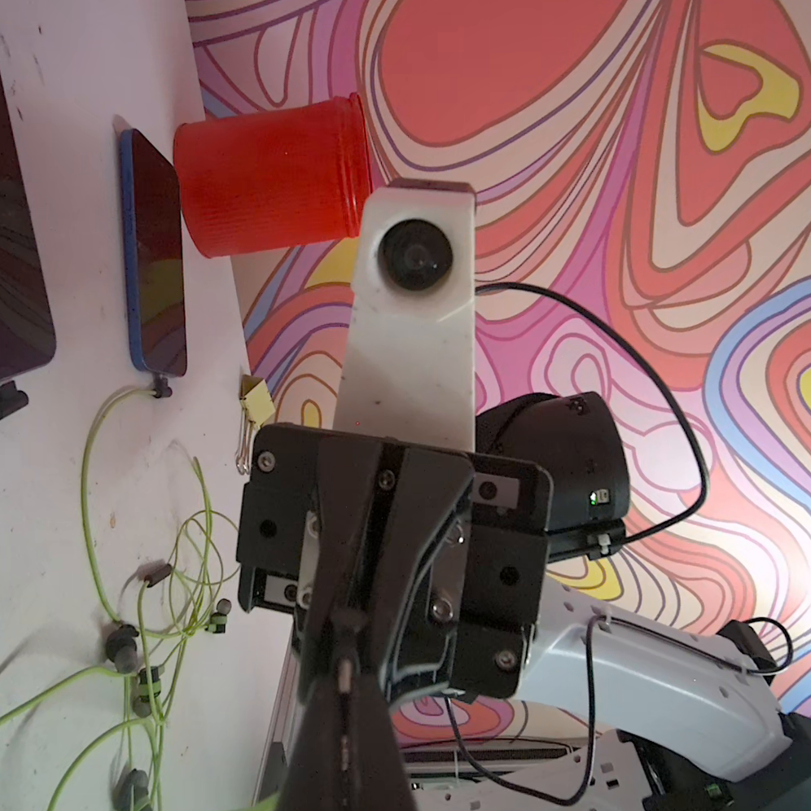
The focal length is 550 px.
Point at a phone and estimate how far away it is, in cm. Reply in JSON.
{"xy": [151, 187], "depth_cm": 36.7}
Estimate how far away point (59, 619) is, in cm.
25.2
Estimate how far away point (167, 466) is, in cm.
37.7
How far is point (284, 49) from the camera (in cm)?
55.9
